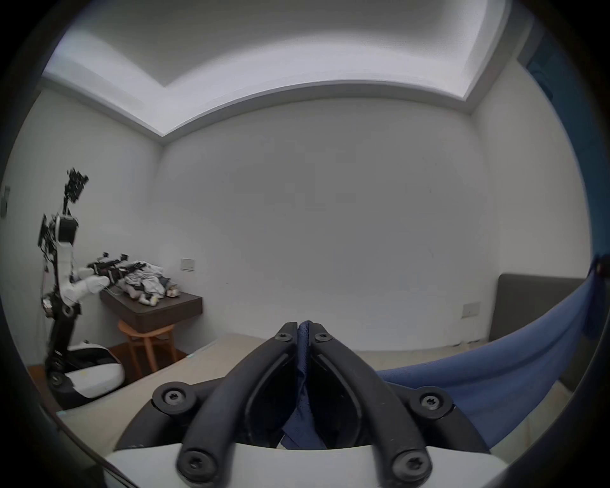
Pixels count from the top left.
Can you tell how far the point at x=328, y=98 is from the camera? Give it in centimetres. About 114.4 centimetres.
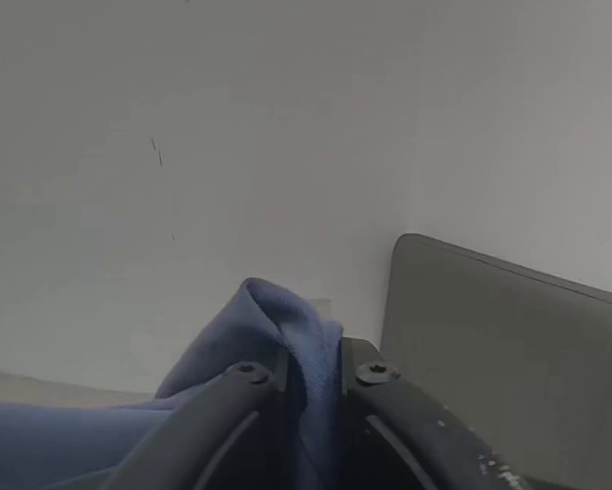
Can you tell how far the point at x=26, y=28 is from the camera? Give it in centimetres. About 84.8 centimetres.
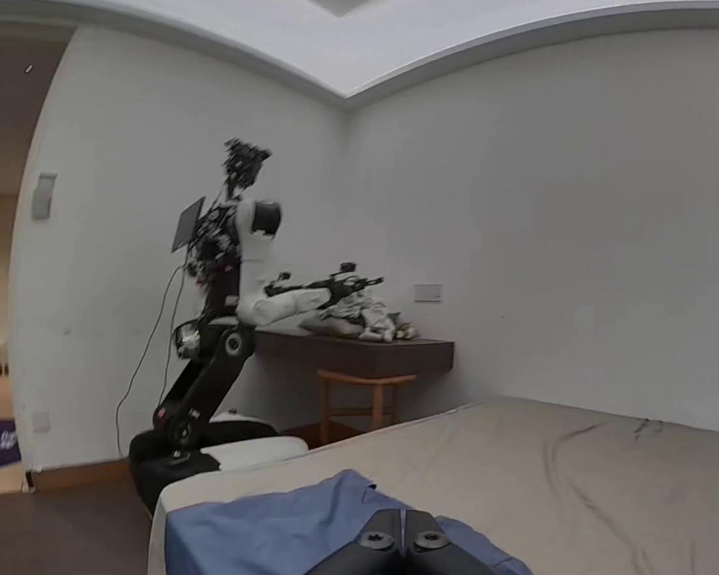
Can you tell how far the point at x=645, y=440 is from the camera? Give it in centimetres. About 87.2 centimetres.
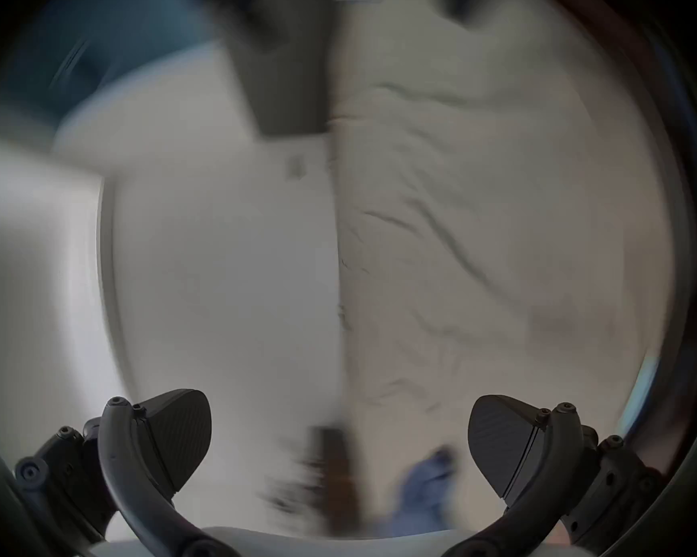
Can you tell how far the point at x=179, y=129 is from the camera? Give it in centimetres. About 96.8 centimetres.
